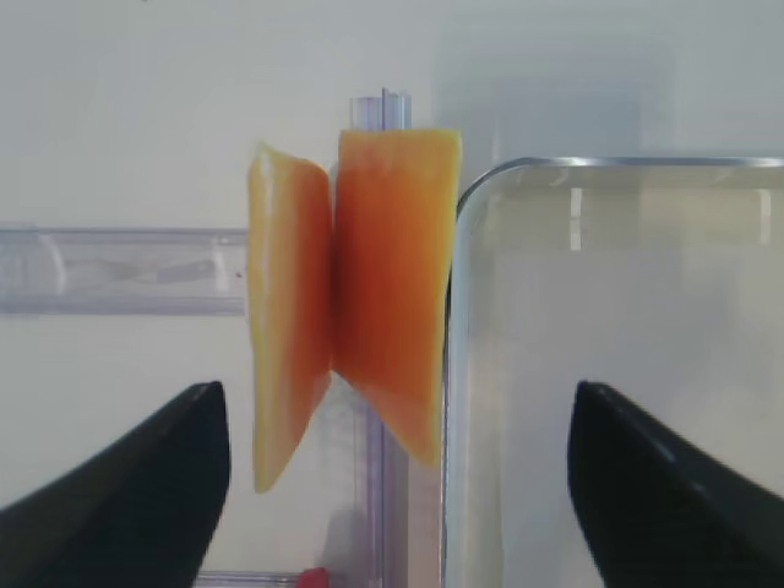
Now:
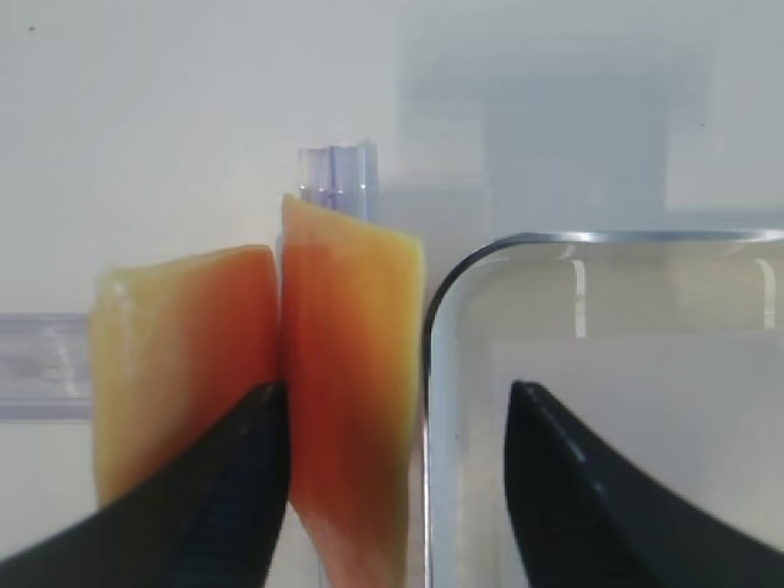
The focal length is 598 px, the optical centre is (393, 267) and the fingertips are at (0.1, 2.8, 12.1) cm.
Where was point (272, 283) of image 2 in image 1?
[329, 200]
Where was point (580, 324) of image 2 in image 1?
[574, 239]
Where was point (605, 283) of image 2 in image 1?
[595, 205]
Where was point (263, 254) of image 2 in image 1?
[325, 174]
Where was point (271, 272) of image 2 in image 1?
[328, 192]
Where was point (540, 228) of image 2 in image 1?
[538, 155]
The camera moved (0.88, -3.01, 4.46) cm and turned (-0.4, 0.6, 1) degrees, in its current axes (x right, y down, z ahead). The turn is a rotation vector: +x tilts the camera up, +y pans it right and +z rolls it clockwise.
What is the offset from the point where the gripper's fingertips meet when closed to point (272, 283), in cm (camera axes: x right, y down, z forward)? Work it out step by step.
In image 1: (329, 200)
Lens distortion: small
Without the rotation = (329, 200) rotated by (0.4, -0.6, -1) degrees = (321, 197)
Shift in y = 197 - 283 = -86 px
Pixels from centre = 197 - 267 = -70 px
Depth = (focal length * move down - pixels from centre * move ahead) / shift = (598 * (-3.01) - (-70) * 4.46) / (-86) = (-1799.98 - (-312.2)) / (-86) = -1487.78 / (-86) = 17.3 cm
Right of the camera = (x - centre x) * depth / focal length = (272 - 393) * 17.3 / 598 = -3.5 cm
Down from the camera = (y - centre y) * depth / focal length = (283 - 267) * 17.3 / 598 = 0.5 cm
From the fingertips = (right, down, depth) - fingertips = (-3.5, 0.5, 17.3) - (0.1, 2.8, 12.1) = (-3.6, -2.3, 5.2) cm
Between the fingers? no
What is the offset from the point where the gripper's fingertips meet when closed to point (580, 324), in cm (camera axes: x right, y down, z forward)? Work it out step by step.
In image 1: (574, 239)
Lens distortion: small
Without the rotation = (574, 239) rotated by (0.4, -0.6, -1) degrees = (567, 232)
Shift in y = 232 - 324 = -92 px
Pixels from centre = 232 - 267 = -35 px
Depth = (focal length * move down - pixels from centre * move ahead) / shift = (598 * (-3.01) - (-35) * 4.46) / (-92) = (-1799.98 - (-156.1)) / (-92) = -1643.88 / (-92) = 17.9 cm
Right of the camera = (x - centre x) * depth / focal length = (580 - 393) * 17.9 / 598 = 5.6 cm
Down from the camera = (y - centre y) * depth / focal length = (324 - 267) * 17.9 / 598 = 1.7 cm
From the fingertips = (right, down, depth) - fingertips = (5.6, 1.7, 17.9) - (0.1, 2.8, 12.1) = (5.5, -1.1, 5.8) cm
Between the fingers? no
